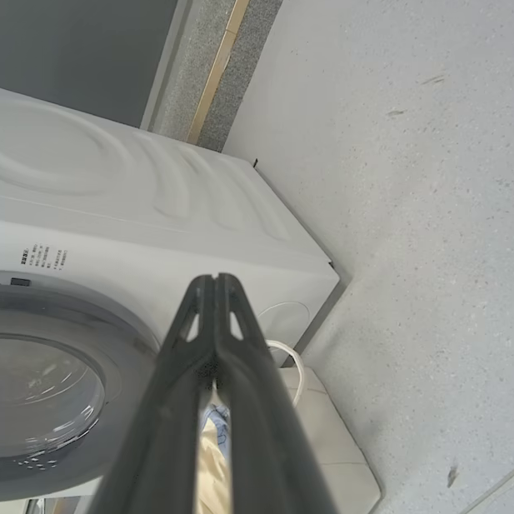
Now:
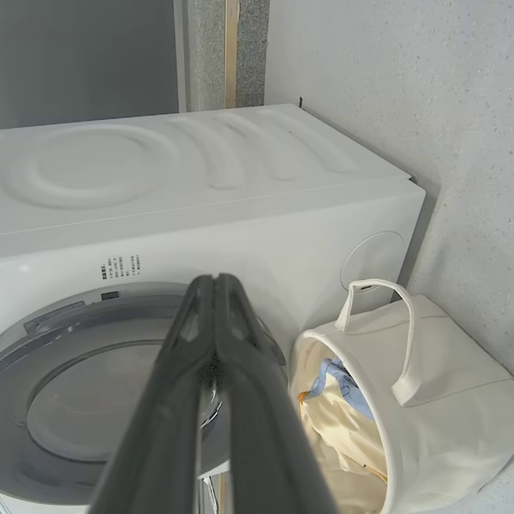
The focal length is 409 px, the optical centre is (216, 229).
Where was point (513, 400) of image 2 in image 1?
[362, 483]
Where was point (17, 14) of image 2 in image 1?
out of view
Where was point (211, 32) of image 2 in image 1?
[194, 69]
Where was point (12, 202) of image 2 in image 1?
out of view
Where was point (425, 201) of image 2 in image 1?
[336, 286]
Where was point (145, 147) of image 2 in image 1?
[102, 150]
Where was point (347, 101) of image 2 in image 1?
[296, 177]
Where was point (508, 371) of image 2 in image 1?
[363, 457]
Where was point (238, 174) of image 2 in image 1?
[184, 207]
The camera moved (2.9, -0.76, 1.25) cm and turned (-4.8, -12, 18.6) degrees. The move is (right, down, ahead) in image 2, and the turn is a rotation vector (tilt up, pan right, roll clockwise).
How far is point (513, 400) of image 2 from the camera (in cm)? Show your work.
Match in image 1: (362, 483)
Lens distortion: too large to triangulate
Depth by eye ≈ 46.0 cm
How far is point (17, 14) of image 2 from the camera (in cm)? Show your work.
Match in image 1: out of view, so can't triangulate
Depth by eye ≈ 102.8 cm
